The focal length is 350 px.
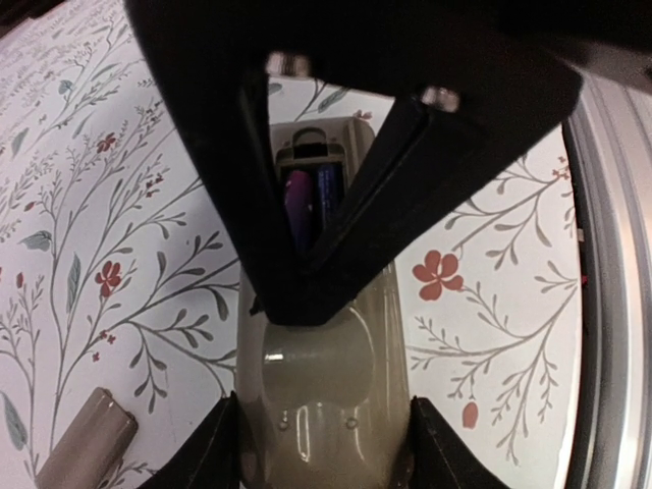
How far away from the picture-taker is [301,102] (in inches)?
6.38

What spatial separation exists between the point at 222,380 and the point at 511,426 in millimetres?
97

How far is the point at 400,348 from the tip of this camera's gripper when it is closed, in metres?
0.03

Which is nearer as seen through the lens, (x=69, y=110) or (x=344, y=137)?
(x=344, y=137)

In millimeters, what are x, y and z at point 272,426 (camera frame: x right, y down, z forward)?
(-13, 47, 79)

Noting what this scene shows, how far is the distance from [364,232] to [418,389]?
0.06 m

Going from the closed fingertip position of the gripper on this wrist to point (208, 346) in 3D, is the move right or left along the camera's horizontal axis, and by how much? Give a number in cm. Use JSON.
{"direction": "left", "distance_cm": 4.0}

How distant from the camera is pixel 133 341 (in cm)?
11.4

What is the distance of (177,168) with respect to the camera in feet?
0.49

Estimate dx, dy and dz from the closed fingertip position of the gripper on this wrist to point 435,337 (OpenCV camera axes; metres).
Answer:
(0.036, -0.020, 0.013)

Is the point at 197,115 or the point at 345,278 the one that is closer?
the point at 197,115

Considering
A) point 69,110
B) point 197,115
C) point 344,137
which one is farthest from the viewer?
point 69,110

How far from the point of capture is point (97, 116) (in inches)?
7.17

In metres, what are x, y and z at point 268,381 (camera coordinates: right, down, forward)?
(-0.014, 0.037, 0.084)

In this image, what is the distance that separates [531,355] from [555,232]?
51 millimetres

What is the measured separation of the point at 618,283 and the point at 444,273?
80 mm

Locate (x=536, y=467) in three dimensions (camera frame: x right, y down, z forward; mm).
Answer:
(70, 74, 82)

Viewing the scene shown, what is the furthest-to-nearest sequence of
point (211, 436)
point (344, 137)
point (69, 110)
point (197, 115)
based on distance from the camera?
point (69, 110), point (344, 137), point (211, 436), point (197, 115)

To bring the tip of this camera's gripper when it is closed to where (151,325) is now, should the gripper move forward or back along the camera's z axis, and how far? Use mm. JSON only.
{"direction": "forward", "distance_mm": 23}

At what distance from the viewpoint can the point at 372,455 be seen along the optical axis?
7.5 cm

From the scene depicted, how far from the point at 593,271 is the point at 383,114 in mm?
117

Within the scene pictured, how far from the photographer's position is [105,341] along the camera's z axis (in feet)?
0.38

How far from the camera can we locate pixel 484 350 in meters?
0.10

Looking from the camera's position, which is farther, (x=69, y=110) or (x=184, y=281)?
(x=69, y=110)

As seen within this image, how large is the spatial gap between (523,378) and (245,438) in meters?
0.09

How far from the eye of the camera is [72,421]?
97 mm

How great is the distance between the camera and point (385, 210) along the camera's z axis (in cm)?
6.2
